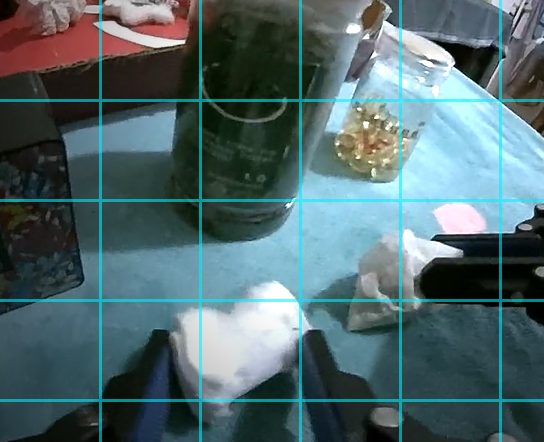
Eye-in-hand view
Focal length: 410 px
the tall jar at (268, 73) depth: 11.3cm
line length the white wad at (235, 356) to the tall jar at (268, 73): 8.0cm
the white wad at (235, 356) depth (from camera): 10.2cm
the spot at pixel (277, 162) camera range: 13.9cm
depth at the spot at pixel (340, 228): 18.5cm
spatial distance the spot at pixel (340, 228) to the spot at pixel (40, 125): 13.5cm
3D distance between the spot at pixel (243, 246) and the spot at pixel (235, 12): 9.1cm
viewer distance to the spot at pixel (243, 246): 16.3cm
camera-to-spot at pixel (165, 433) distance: 10.5cm
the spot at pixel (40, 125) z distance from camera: 8.6cm
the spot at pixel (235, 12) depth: 10.4cm
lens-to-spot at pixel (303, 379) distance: 10.9cm
